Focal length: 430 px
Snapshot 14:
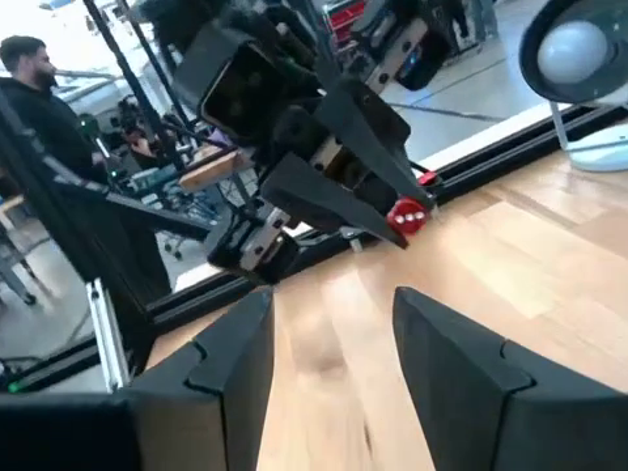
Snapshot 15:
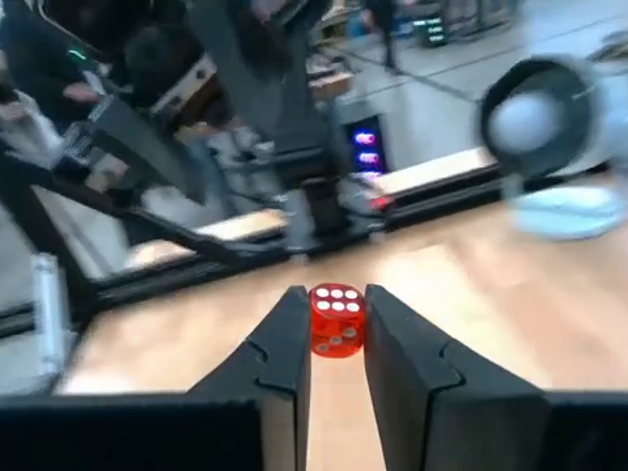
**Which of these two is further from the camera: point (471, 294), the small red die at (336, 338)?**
Point (471, 294).

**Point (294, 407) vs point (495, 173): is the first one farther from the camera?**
No.

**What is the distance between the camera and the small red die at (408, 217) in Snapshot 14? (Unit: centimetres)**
18 centimetres.

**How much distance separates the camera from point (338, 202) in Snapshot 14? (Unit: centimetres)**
20 centimetres.

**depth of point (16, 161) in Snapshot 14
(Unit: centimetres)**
46 centimetres.

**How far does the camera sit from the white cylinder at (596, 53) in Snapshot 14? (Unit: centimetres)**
40 centimetres.

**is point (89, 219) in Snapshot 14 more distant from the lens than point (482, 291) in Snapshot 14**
Yes.

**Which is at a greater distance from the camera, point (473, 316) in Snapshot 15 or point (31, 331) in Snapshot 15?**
Point (31, 331) in Snapshot 15.

